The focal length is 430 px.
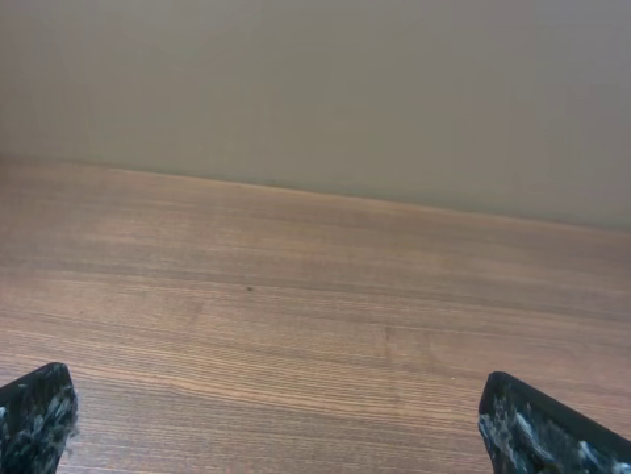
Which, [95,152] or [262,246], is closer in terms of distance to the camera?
[262,246]

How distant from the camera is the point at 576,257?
565 mm

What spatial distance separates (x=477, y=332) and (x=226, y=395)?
0.237m

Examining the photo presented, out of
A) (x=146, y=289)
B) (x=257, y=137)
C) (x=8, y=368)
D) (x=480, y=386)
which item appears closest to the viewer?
(x=8, y=368)

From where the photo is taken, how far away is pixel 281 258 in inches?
18.09

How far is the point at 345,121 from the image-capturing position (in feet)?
1.941

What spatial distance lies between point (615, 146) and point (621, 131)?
0.022 meters

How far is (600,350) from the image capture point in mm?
405

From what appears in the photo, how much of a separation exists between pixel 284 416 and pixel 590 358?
285mm

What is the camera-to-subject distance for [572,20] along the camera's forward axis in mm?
536

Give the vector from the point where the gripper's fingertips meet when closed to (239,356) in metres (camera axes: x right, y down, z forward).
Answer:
(-0.051, 0.059, 0.234)

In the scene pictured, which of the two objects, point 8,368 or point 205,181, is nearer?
point 8,368

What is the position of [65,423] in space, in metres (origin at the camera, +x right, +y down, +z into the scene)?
(-0.054, 0.041, 0.088)

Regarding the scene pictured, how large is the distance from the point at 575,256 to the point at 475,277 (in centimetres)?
17.7

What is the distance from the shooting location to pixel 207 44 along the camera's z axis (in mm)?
540

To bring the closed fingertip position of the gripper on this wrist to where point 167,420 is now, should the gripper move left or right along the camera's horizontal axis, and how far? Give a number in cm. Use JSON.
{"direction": "left", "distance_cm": 8.8}

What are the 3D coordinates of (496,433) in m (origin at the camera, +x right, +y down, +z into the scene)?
(0.038, 0.041, 0.092)

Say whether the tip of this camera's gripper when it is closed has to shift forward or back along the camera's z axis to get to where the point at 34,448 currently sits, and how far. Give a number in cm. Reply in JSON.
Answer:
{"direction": "back", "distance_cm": 1.7}

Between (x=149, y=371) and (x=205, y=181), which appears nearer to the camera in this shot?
(x=149, y=371)

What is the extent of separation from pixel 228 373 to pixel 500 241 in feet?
1.345

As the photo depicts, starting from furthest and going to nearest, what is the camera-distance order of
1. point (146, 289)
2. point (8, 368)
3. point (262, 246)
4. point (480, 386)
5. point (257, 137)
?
point (257, 137), point (262, 246), point (146, 289), point (480, 386), point (8, 368)

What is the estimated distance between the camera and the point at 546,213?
0.662 meters

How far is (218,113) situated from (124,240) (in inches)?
9.19

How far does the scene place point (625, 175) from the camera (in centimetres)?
63.4

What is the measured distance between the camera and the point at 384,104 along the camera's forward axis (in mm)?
582

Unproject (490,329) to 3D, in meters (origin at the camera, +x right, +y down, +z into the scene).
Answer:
(0.162, 0.086, 0.407)

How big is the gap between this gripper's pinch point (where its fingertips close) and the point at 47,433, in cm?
4.8
